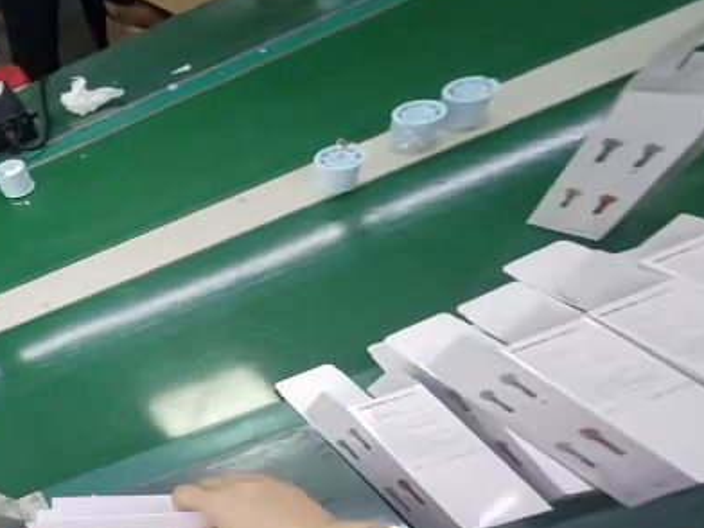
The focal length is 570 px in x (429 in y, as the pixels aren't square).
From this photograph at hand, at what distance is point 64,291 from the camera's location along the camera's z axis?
2.449ft

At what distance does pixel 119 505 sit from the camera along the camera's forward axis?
0.477 m

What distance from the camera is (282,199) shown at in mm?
890

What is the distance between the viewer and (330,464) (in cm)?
61.6

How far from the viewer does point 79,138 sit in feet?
3.168

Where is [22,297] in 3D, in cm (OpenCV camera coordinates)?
(-40.3, 2.5, 72.7)

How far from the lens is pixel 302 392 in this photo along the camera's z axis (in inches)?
26.42

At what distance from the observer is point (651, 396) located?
55.4 centimetres

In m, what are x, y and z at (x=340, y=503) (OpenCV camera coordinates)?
(0.016, 0.302, 0.591)

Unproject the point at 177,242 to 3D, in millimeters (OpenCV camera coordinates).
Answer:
(-204, -57, 816)

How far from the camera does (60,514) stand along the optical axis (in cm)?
46.3

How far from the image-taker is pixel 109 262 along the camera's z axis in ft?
2.548
